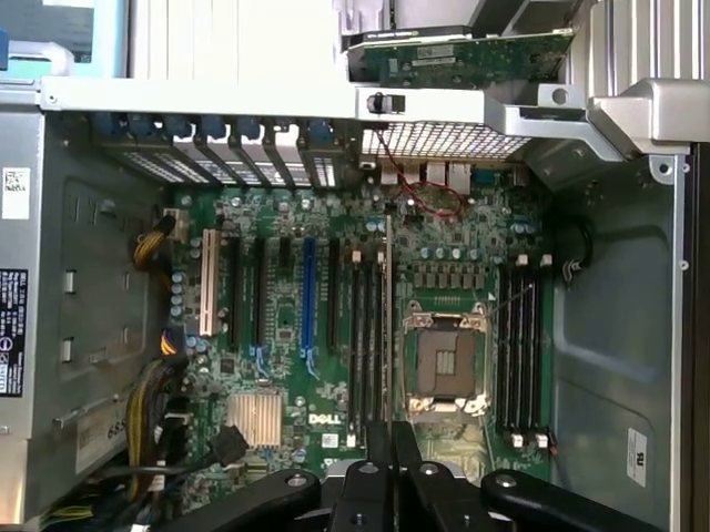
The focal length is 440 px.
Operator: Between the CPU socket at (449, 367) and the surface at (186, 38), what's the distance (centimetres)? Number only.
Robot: 36.7
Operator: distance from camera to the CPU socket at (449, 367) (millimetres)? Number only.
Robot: 367
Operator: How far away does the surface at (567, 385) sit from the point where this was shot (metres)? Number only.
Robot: 0.346
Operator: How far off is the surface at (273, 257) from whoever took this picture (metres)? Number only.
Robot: 0.367
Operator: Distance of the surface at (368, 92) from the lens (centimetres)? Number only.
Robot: 21.9
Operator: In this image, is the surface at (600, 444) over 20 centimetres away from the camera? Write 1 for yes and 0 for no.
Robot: 1
